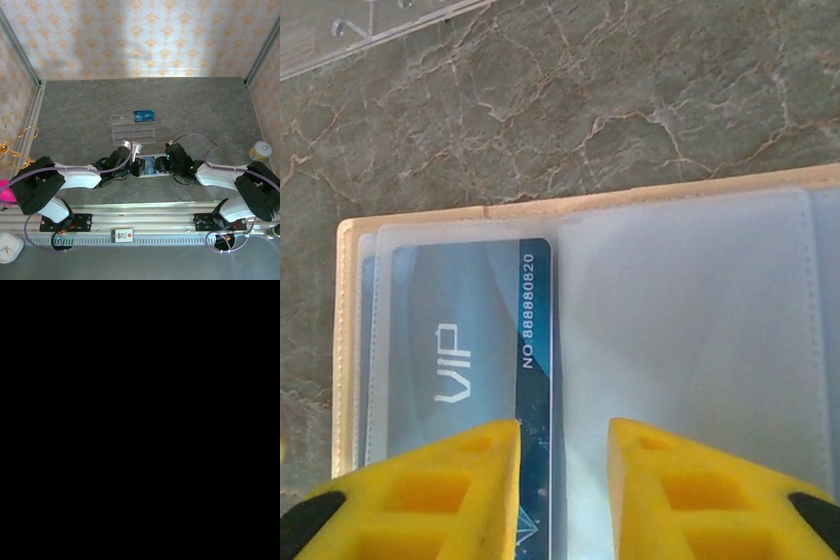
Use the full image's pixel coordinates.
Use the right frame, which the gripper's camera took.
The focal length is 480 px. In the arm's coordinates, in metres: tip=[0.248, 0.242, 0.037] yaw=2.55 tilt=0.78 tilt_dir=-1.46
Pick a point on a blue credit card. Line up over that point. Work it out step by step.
Blue credit card: at (462, 327)
Spot straight below the gripper: (602, 426)
Gap right in the image ≈ -0.040 m
Gap up in the image ≈ 0.021 m
Image right, in the arm's axes = (cos(yaw), sin(yaw)) = (cos(2.55), sin(2.55)) = (-0.830, 0.558)
Image up, in the arm's axes = (-sin(yaw), cos(yaw)) = (-0.558, -0.830)
Move = gap right * image right + gap up * image up = -0.040 * (-0.830, 0.558) + 0.021 * (-0.558, -0.830) = (0.021, -0.040) m
Goal = tip + move = (0.248, 0.242) + (0.021, -0.040) = (0.269, 0.202) m
Length of the move = sqrt(0.021^2 + (-0.040)^2) = 0.045 m
Lined up to begin with (within 0.02 m)? 0.045 >= 0.02, so no
